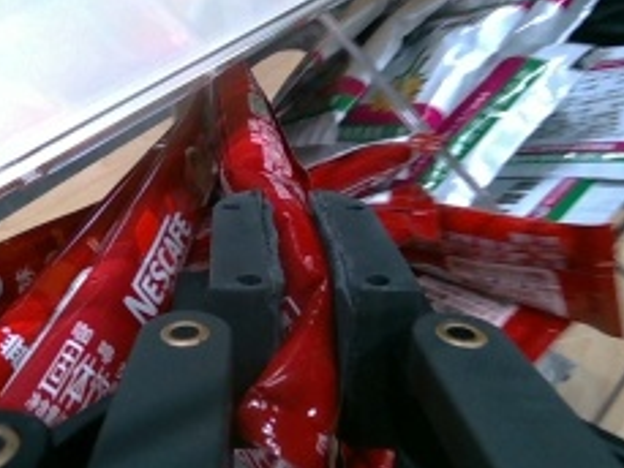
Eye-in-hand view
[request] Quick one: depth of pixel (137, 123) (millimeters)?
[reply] 106 mm.
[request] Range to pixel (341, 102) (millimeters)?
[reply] 182 mm.
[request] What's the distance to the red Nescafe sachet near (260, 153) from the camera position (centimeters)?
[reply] 10.8 cm.
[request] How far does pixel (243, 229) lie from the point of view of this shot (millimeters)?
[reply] 88 mm.
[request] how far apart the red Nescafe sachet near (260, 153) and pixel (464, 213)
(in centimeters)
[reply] 5.5 cm.
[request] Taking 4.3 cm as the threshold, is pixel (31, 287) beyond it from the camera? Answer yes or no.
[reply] Yes.
